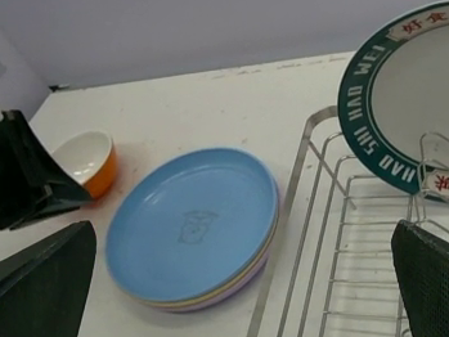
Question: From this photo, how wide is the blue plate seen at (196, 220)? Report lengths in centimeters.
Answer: 19.3 centimeters

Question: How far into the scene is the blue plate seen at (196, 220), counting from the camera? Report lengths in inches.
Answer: 22.0 inches

